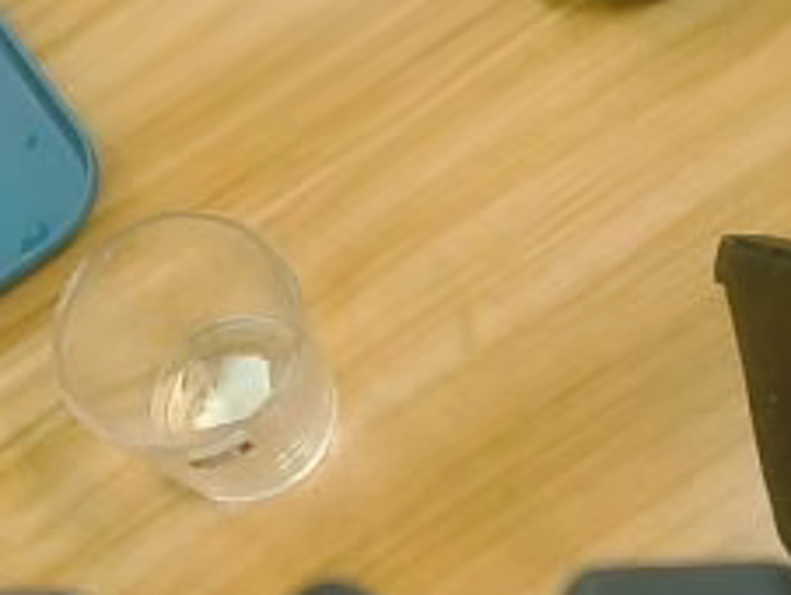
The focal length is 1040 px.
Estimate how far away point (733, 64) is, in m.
0.372
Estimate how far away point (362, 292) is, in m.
0.368
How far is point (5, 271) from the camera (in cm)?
38.2
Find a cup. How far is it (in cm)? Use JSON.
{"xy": [187, 355], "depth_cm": 36.7}
